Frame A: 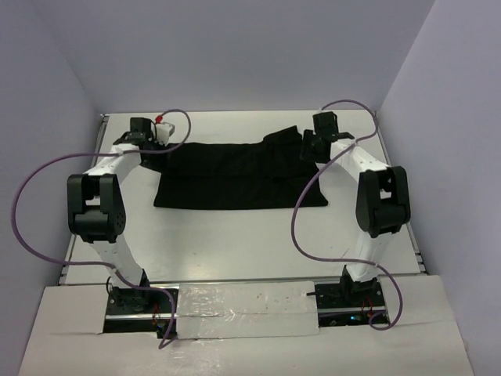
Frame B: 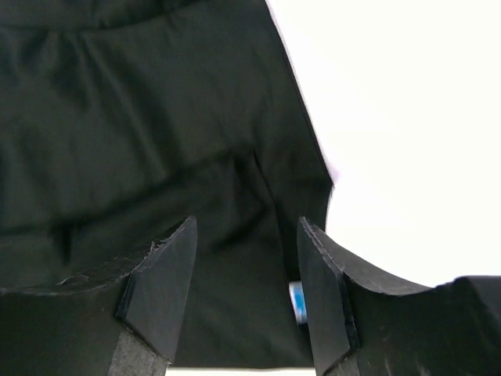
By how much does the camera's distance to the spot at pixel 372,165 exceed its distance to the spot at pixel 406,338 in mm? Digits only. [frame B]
153

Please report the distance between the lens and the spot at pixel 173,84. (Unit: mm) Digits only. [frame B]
201

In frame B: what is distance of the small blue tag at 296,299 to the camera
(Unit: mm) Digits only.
230

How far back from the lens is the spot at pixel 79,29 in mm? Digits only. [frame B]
201

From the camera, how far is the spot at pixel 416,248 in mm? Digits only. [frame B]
209

